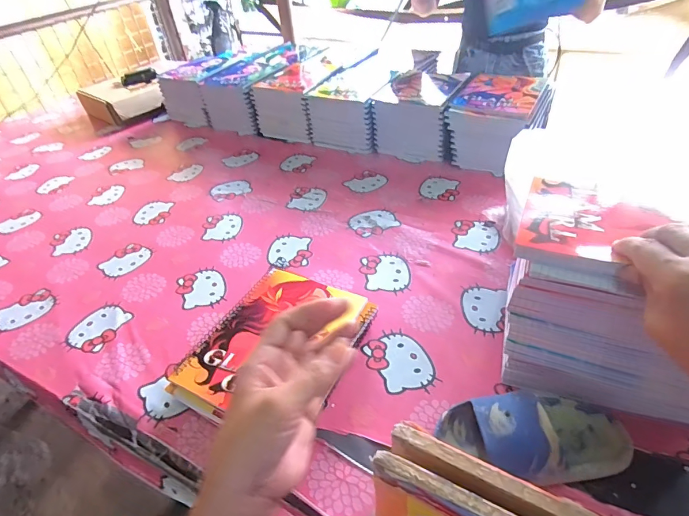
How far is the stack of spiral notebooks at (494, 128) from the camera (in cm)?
83.7
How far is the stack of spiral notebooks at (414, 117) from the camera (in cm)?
90.4
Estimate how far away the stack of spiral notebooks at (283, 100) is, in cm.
103.5
